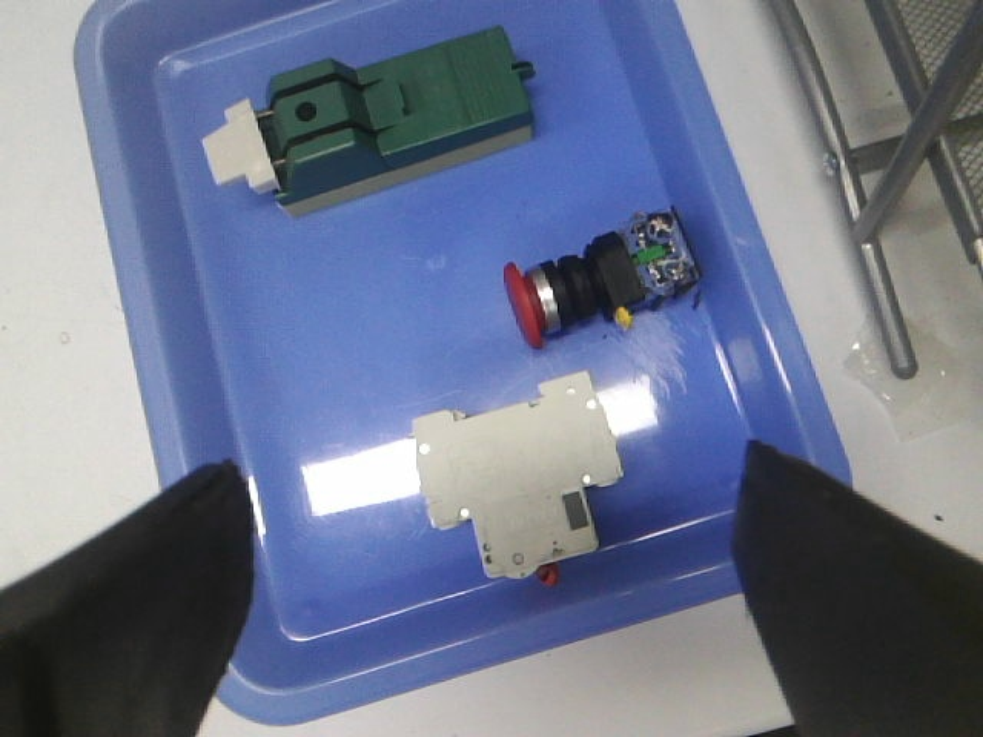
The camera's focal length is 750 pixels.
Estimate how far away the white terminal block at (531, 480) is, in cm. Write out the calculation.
True size ≈ 7.8 cm
Edge pixels: (427, 510), (619, 456)
Size in the image = √((619 − 427)² + (510 − 456)²) = 199 px
Depth = focal length × true size / size in the image = 750 × 7.8 / 199 = 29.4 cm
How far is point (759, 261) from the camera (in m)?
0.309
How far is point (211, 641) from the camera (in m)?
0.095
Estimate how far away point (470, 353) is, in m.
0.341
